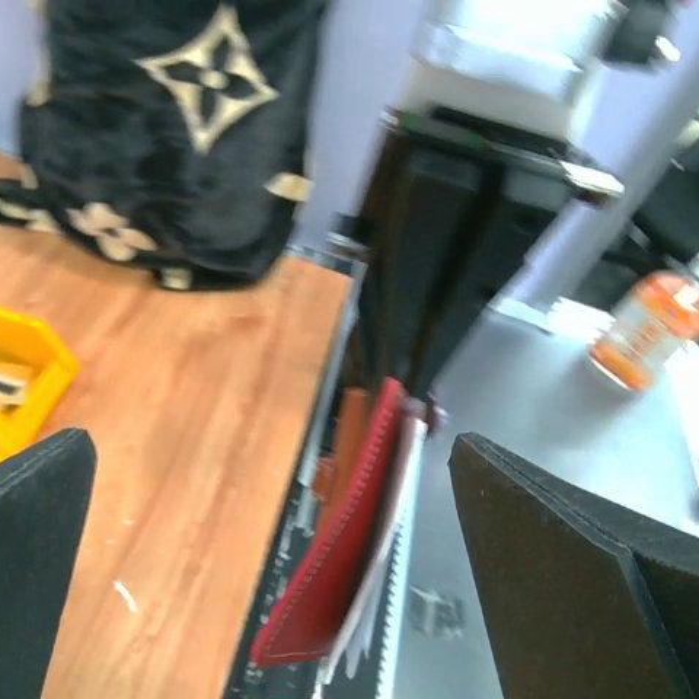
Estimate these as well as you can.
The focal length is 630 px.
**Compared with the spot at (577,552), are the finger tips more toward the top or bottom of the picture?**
top

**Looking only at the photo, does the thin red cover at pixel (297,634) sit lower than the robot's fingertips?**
yes

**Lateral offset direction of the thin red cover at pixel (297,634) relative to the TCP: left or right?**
right

